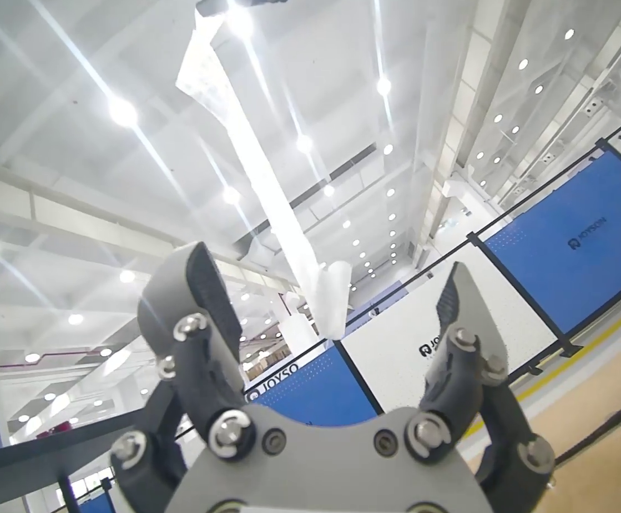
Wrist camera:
sensor-to-point (421, 432) distance ... 0.05 metres
more remote of point (548, 498) and point (557, 372) ... point (557, 372)
point (405, 365) observed depth ... 2.10 metres
lens-to-point (509, 234) distance ... 2.01 metres
point (412, 327) observed depth ... 2.14 metres
